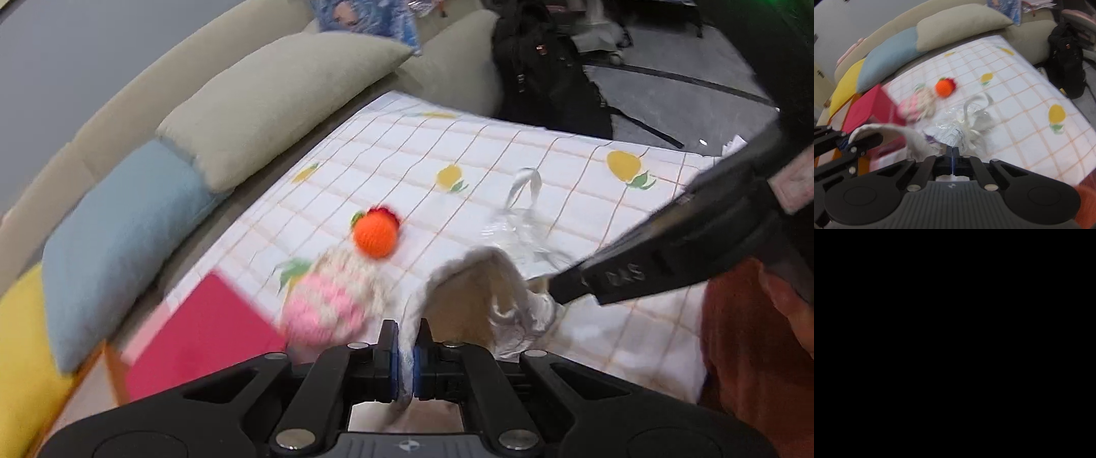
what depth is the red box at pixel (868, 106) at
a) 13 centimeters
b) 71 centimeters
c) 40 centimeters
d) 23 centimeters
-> d
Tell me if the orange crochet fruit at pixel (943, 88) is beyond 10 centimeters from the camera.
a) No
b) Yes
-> b
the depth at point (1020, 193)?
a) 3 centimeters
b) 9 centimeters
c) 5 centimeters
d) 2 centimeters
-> c
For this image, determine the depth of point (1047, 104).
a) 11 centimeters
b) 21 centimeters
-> b
